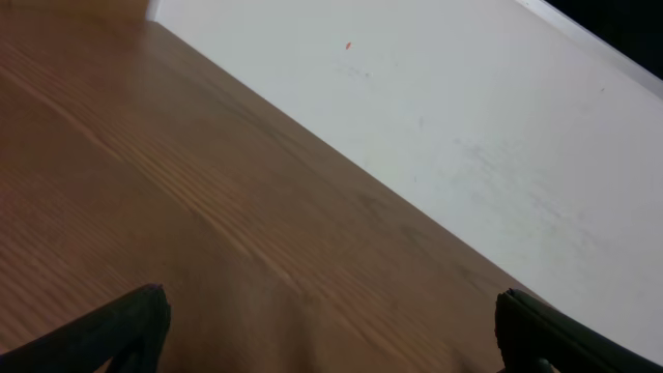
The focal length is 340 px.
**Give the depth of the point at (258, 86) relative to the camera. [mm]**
Roughly 645 mm from the viewpoint.

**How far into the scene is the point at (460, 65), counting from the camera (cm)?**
It's about 53 cm away.

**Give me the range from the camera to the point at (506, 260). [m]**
Around 0.62 m.

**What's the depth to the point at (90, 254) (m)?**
Around 0.25 m.

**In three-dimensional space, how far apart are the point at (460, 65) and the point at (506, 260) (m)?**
I'd say 0.36 m.

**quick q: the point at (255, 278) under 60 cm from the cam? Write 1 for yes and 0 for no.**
1

